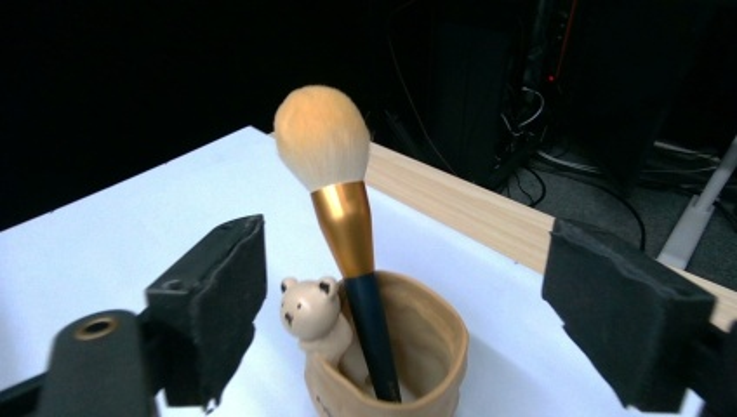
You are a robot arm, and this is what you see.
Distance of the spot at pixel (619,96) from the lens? 1.199 meters
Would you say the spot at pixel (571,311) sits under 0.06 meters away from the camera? No
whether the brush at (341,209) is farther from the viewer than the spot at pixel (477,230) No
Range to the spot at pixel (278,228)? 0.356 meters
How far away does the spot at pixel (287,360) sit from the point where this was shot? 0.250 meters
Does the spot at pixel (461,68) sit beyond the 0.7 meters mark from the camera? Yes
